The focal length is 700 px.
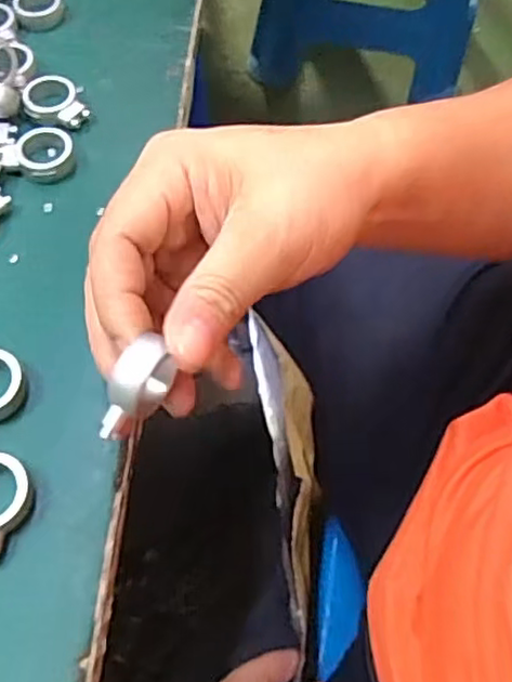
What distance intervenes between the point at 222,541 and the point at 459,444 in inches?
22.24

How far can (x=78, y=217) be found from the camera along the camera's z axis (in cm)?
30.0

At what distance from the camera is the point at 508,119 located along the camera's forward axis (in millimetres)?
281

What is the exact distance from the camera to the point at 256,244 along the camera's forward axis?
0.722 feet

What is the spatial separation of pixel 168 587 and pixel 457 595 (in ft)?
1.930

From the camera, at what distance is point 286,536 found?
386 millimetres

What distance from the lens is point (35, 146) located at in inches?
12.29

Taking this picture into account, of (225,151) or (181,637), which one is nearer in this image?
(225,151)

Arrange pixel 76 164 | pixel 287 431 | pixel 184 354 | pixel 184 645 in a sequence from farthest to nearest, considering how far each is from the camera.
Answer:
pixel 184 645, pixel 287 431, pixel 76 164, pixel 184 354

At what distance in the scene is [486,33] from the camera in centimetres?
146.0

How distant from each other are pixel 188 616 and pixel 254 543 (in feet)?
0.367

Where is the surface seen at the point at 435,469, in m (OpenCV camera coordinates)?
(0.083, 0.059, 0.349)

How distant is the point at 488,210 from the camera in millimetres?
290

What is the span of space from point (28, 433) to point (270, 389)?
0.191 meters

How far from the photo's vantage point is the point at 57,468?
0.814ft

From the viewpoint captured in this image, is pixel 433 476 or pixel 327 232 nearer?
pixel 327 232

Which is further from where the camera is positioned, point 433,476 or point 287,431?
point 287,431

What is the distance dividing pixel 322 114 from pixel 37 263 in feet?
3.796

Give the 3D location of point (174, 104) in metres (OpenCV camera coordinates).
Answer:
(-0.041, -0.120, 0.341)

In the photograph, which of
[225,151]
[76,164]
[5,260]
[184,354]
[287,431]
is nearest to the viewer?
[184,354]

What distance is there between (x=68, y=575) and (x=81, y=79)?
0.234 meters

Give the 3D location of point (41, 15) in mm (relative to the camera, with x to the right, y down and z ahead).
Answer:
(-115, -175, 352)

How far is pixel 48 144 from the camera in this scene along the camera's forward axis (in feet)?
1.030
